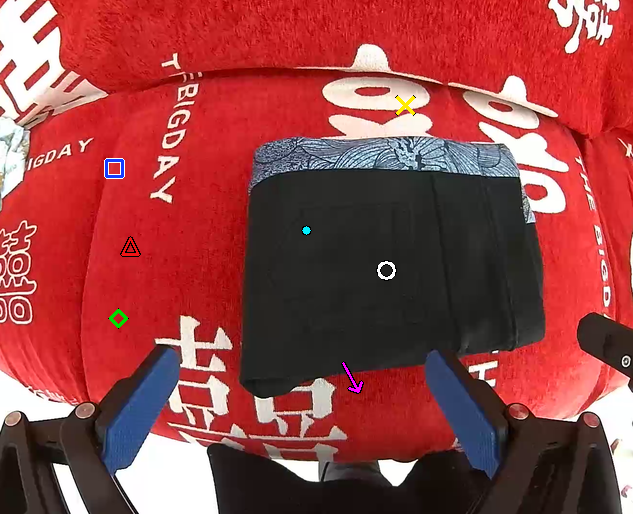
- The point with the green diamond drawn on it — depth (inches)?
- 11.5 inches
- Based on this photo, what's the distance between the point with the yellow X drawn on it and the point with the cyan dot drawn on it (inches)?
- 9.0 inches
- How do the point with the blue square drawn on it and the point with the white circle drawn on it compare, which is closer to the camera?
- the point with the white circle drawn on it
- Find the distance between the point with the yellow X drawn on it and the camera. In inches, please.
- 12.8 inches
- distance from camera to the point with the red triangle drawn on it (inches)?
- 12.0 inches
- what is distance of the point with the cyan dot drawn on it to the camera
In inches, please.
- 8.9 inches
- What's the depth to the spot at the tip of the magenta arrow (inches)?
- 10.8 inches
